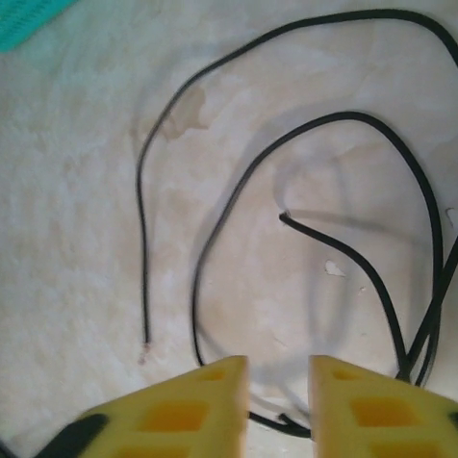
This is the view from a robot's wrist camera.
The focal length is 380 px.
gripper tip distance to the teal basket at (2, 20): 39cm
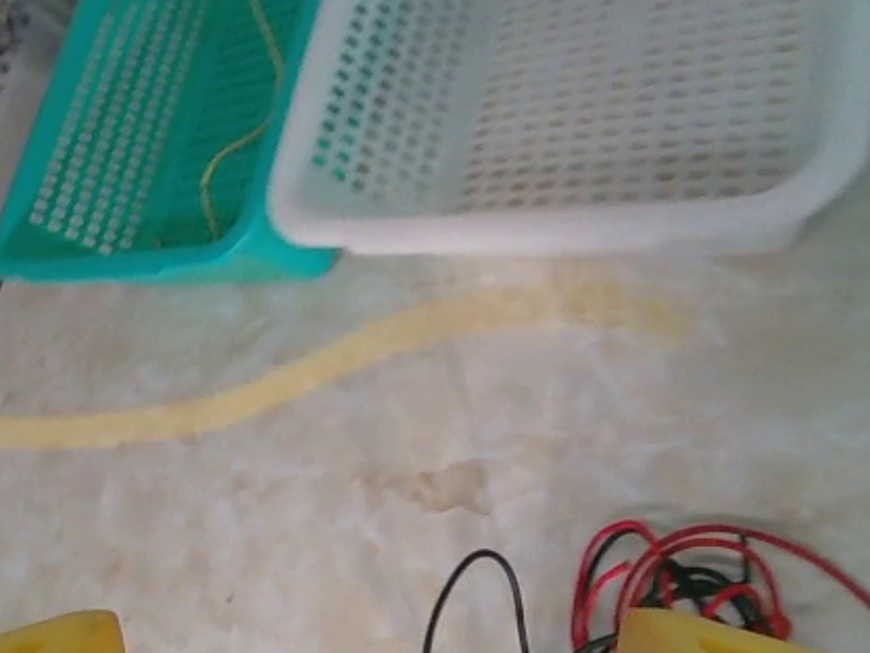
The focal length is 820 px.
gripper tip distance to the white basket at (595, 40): 43cm
